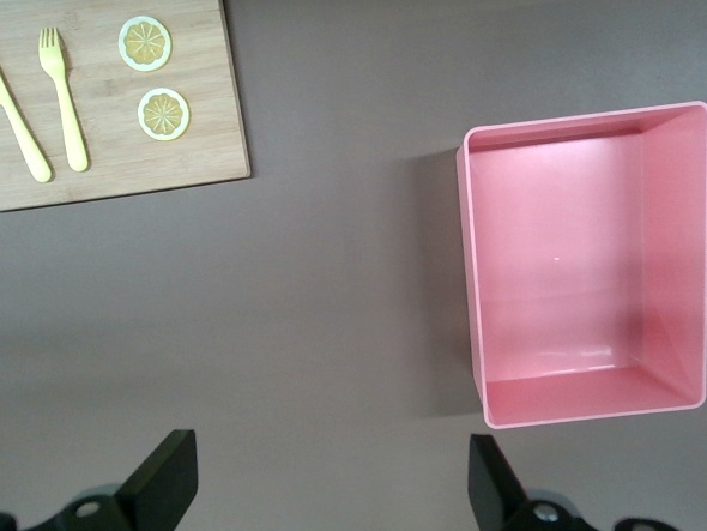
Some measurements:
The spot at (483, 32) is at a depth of 535 mm.
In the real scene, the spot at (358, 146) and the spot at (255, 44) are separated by 168 mm, point to point.
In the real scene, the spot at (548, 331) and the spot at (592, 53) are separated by 337 mm, point to point.
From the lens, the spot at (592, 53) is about 533 mm away.
